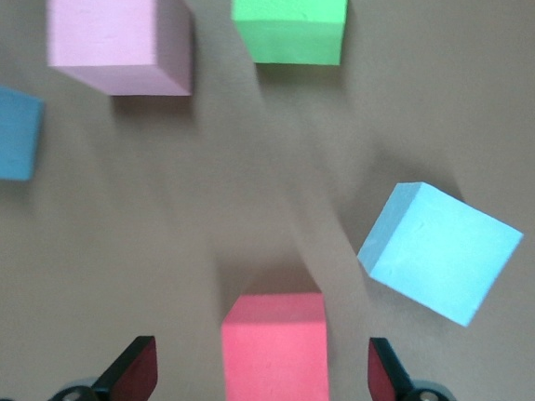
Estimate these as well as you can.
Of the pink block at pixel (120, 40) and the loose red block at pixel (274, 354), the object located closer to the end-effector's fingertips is the loose red block.
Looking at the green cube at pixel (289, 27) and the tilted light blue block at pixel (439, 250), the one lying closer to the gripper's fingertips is the tilted light blue block.
